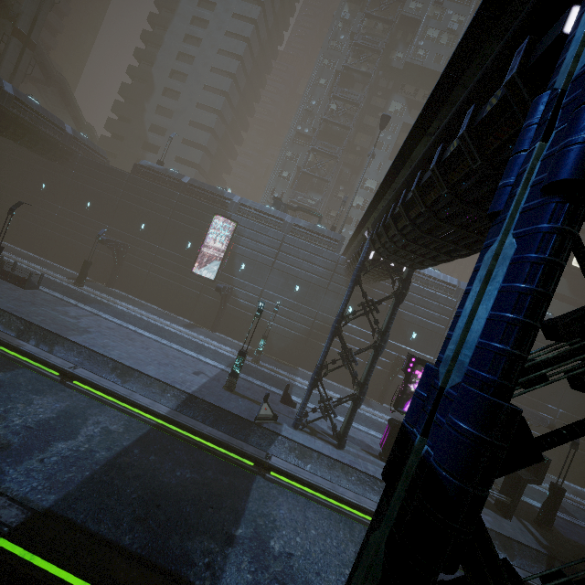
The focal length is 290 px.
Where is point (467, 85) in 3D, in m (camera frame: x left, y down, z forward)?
(-3.57, -4.23, 5.97)

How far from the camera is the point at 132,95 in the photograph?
46.5 m

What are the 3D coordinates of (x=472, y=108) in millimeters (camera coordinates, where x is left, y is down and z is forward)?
(-3214, -3296, 5234)

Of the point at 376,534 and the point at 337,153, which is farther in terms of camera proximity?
the point at 337,153

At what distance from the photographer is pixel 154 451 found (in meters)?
11.6

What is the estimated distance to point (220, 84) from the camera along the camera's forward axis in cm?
4538

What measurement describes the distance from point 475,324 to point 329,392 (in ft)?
78.5

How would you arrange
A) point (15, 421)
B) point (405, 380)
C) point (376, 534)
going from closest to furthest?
point (376, 534), point (15, 421), point (405, 380)

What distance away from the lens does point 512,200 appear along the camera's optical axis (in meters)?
2.80

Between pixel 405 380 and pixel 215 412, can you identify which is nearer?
pixel 215 412

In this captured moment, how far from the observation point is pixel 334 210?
43.7 m

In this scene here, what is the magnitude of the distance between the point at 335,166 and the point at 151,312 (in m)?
30.5

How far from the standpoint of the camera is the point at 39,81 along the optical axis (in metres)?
38.7

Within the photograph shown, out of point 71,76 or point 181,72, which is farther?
point 71,76

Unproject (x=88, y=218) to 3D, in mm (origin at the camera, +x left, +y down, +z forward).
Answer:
(21957, -8007, 31438)

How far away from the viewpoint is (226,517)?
9906 mm

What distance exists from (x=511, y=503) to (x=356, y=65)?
5175 cm

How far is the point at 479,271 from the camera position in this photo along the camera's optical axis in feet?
9.51

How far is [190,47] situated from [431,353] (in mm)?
56138

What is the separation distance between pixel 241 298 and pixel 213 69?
39906 millimetres

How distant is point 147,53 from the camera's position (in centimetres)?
4647

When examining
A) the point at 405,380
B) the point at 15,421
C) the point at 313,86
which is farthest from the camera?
the point at 313,86

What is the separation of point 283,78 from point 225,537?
9073 cm
